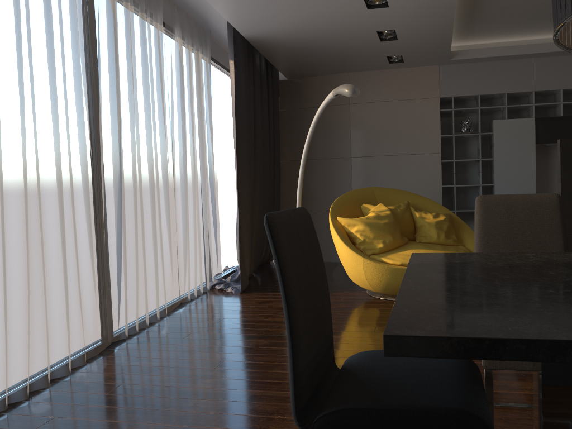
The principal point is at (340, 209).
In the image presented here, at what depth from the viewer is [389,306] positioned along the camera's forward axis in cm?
414

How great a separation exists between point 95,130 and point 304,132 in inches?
147

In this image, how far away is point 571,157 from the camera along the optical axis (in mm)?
2998

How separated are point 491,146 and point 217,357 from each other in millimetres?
4604

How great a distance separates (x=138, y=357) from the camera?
10.0 feet

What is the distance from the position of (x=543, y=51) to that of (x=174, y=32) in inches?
161

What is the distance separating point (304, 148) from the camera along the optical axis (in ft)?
14.6

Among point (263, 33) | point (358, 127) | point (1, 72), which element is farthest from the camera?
point (358, 127)

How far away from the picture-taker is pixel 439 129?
20.4ft

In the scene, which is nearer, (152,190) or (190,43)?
(152,190)

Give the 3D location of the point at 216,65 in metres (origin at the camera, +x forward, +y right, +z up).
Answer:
(5.64, -1.42, 1.66)

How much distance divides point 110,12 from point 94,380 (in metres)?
2.34

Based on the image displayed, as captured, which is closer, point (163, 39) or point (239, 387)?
point (239, 387)

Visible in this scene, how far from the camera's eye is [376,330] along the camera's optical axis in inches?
137

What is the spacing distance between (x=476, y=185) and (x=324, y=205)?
1999mm

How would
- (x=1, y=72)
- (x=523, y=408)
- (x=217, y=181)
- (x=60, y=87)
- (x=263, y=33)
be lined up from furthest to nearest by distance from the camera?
(x=217, y=181), (x=263, y=33), (x=60, y=87), (x=1, y=72), (x=523, y=408)

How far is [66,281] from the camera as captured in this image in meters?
2.77

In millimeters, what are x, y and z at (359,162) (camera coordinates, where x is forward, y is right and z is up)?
(6443, 255, 613)

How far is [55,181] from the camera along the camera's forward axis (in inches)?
107

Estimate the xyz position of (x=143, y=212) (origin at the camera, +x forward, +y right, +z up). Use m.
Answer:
(3.79, -1.51, -0.02)

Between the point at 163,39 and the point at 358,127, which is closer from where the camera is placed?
the point at 163,39

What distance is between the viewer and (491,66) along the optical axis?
6.06m

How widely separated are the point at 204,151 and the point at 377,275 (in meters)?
2.17
